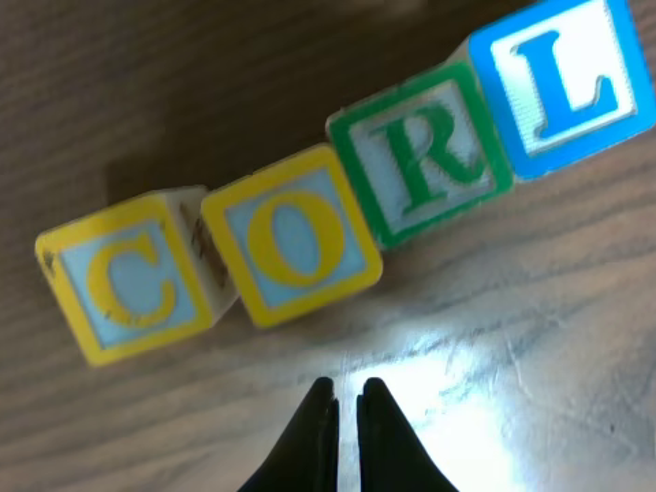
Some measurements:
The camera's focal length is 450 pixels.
Measured from the camera, the spot at pixel (494, 245) is 5 inches away.
Comparing how far the spot at pixel (342, 187) and the spot at pixel (589, 356) are from the camera, the farther is the spot at pixel (589, 356).
From where the picture was taken, the spot at pixel (485, 350) is about 5 inches away.
Checking the spot at pixel (11, 468) against the spot at pixel (402, 183), the one with less depth is the spot at pixel (402, 183).
